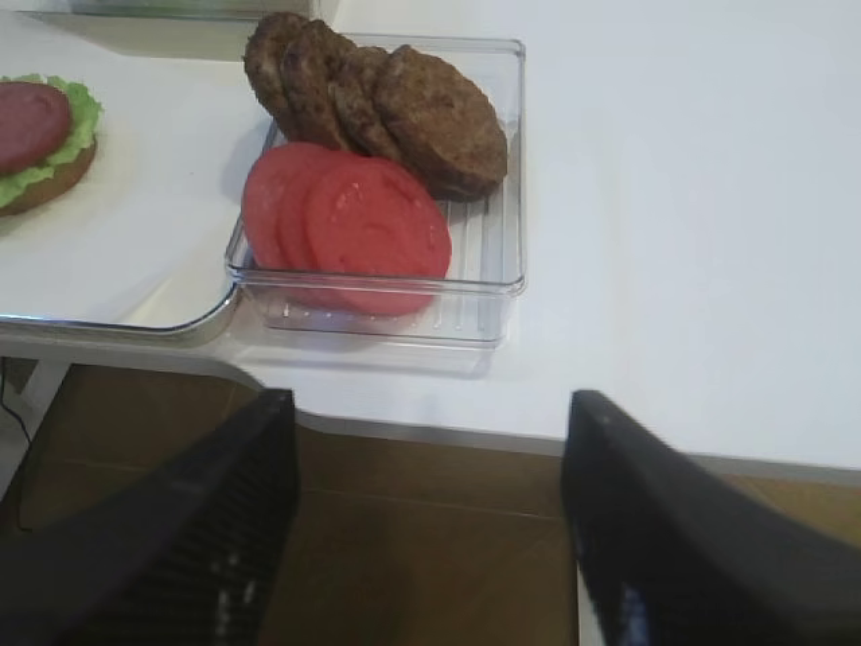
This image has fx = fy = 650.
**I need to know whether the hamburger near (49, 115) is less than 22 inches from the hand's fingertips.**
yep

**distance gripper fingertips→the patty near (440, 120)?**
Distance is 10.8 inches.

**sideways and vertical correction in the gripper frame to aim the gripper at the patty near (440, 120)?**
Move 0.2 inches right and 1.1 inches up.

